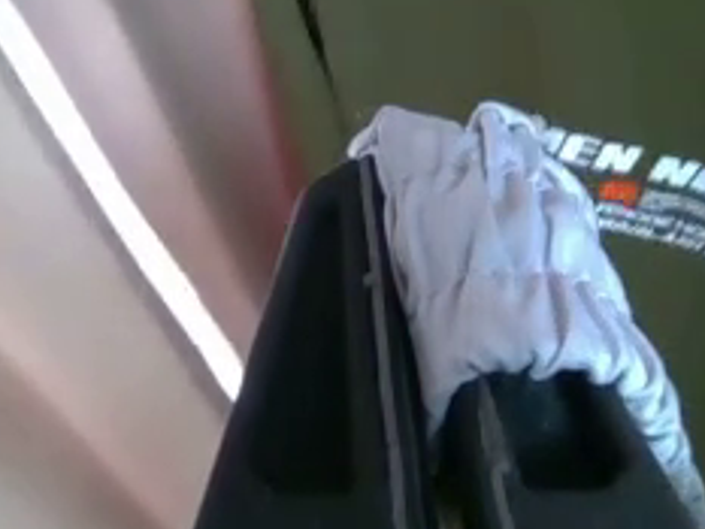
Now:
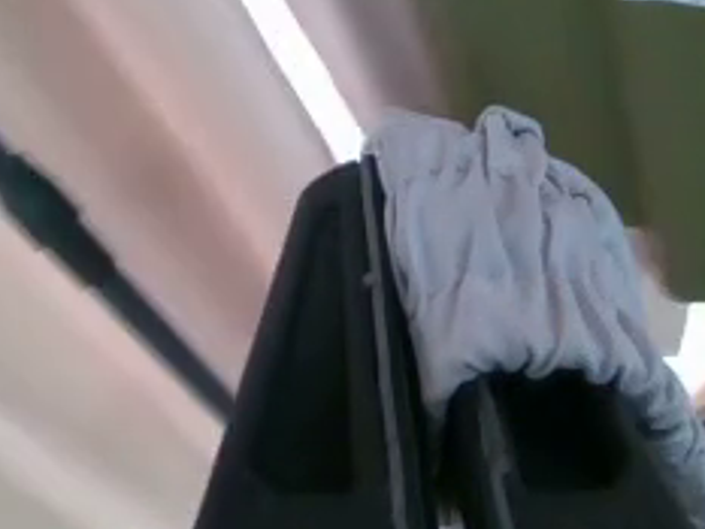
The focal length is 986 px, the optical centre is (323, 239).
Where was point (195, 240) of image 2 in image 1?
[33, 471]
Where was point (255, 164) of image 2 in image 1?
[108, 383]
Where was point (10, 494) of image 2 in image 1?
out of view
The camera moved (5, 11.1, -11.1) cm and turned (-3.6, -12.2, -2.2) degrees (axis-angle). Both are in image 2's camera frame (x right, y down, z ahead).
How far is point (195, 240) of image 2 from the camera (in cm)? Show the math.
Same point in image 1: (33, 471)
Lens distortion: small
Corrected for the turn = (33, 471) rotated by (3.6, 12.2, 2.2) degrees = (246, 392)
Shift in y = 392 - 240 = 152 px
Pixels from centre = 392 - 239 = 153 px
Depth = (focal length · move down - pixels from centre · move ahead) / shift = (986 · 11.1 - 153 · (-11.1)) / 152 = (10944.6 - (-1698.3)) / 152 = 12642.9 / 152 = 83.2 cm
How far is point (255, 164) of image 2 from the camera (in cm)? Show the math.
Same point in image 1: (108, 383)
Lens distortion: small
Corrected for the turn = (108, 383) rotated by (3.6, 12.2, 2.2) degrees = (318, 313)
Shift in y = 313 - 164 = 149 px
Pixels from centre = 313 - 239 = 74 px
Depth = (focal length · move down - pixels from centre · move ahead) / shift = (986 · 11.1 - 74 · (-11.1)) / 149 = (10944.6 - (-821.4)) / 149 = 11766 / 149 = 79.0 cm
